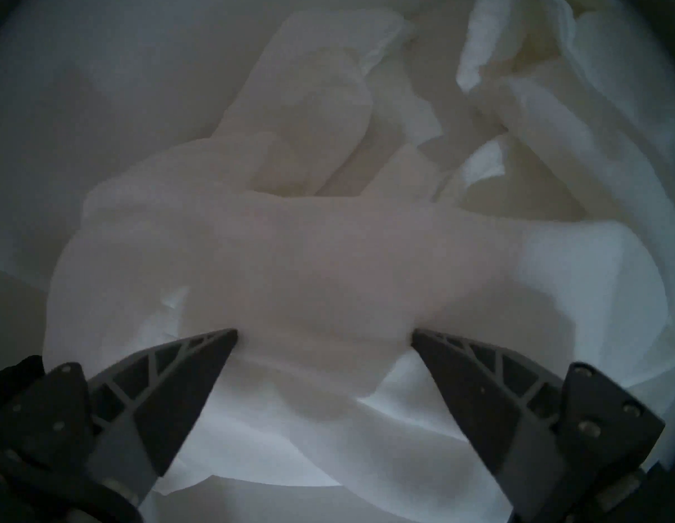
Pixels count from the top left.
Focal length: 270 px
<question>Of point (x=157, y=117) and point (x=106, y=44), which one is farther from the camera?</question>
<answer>point (x=157, y=117)</answer>
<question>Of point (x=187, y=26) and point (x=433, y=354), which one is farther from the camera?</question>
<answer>point (x=187, y=26)</answer>
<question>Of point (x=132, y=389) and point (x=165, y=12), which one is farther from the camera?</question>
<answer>point (x=165, y=12)</answer>
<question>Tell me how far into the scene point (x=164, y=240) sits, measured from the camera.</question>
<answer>14.6 centimetres</answer>
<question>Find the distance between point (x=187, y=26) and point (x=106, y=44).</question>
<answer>10.7 centimetres</answer>
